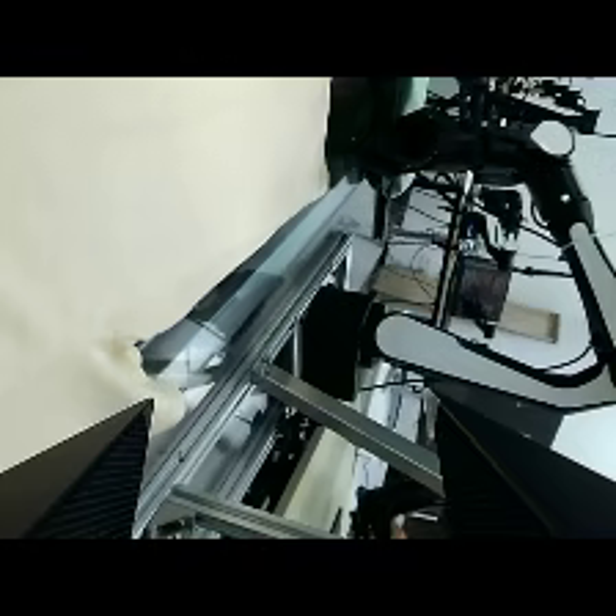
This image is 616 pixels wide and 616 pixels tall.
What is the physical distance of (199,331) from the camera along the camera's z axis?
0.56 meters

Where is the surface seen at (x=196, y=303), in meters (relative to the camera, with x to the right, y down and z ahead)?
(-0.074, -0.012, 0.541)

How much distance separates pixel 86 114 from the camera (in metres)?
0.35

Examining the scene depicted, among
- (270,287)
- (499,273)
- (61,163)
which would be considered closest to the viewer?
(61,163)

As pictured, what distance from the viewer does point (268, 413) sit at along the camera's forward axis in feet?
2.59

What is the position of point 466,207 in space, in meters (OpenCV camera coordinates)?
(0.765, -0.475, 2.820)

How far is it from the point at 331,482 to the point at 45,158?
88.5 cm

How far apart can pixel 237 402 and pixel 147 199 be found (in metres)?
0.27

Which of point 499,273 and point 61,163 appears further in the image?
point 499,273

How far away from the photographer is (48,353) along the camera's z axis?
1.214ft

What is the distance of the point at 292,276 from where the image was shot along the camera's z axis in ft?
2.59

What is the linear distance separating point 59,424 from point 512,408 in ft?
4.86

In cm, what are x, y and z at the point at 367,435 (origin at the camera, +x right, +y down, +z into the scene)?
(7.1, 10.4, 58.6)

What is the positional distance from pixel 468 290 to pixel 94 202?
10.070 feet

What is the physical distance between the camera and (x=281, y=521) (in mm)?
514

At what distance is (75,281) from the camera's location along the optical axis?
0.38m

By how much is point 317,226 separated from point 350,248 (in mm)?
151

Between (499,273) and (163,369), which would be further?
(499,273)

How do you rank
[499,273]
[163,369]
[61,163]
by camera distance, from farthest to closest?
[499,273]
[163,369]
[61,163]

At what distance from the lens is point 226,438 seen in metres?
0.67

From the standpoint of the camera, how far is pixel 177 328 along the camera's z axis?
52.8cm

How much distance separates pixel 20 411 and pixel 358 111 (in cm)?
65.5

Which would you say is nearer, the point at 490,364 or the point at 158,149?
the point at 158,149
